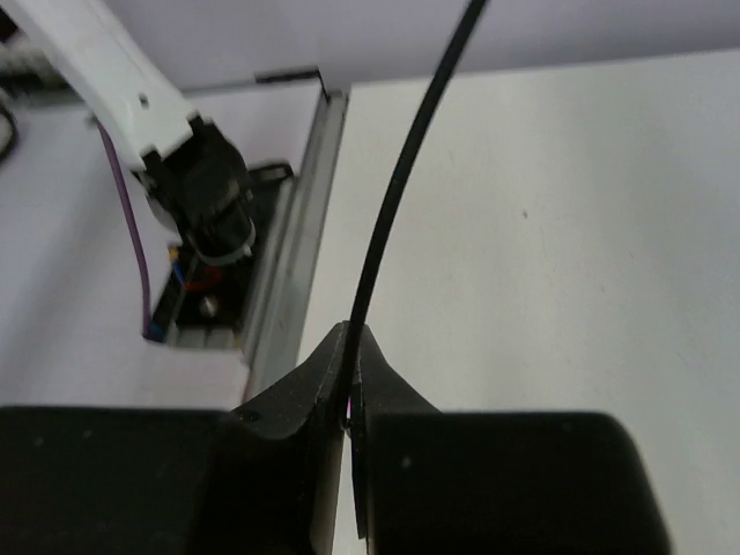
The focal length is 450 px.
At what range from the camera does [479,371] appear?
0.366 m

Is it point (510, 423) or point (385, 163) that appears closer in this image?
point (510, 423)

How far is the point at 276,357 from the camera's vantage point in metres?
0.410

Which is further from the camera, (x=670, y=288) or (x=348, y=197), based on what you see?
(x=348, y=197)

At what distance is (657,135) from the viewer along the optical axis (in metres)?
0.475

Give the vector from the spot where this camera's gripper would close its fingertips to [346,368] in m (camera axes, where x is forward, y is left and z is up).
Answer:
(-0.046, -0.001, -0.003)

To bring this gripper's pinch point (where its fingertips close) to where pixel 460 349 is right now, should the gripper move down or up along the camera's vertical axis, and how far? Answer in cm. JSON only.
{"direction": "down", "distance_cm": 3.8}

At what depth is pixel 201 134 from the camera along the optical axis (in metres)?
0.369

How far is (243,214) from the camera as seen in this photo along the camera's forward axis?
17.40 inches

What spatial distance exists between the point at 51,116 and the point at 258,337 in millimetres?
612

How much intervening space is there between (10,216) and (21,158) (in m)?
0.132

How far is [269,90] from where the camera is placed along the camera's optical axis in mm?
654

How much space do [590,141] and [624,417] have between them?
11.95 inches

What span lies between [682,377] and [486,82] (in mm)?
416

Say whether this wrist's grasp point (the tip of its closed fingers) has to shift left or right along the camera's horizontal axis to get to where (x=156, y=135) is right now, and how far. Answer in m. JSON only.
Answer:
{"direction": "left", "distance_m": 0.158}

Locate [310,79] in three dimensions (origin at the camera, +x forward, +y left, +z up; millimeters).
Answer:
(660, 88, 300)

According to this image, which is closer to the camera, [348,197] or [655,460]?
[655,460]

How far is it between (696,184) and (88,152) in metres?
0.766

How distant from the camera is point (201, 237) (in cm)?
42.7

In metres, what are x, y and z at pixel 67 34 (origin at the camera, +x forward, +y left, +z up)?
(0.302, 0.204, 0.169)

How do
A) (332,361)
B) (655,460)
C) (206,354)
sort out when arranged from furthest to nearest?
(206,354)
(655,460)
(332,361)

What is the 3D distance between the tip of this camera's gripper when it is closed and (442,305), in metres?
0.267

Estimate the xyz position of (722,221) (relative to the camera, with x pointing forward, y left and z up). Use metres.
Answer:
(0.404, -0.317, 0.057)

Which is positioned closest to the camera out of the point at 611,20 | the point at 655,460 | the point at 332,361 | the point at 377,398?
the point at 377,398

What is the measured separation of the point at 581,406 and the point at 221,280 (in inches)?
13.59

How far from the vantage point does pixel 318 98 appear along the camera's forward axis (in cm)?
62.8

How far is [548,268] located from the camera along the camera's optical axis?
40.8 cm
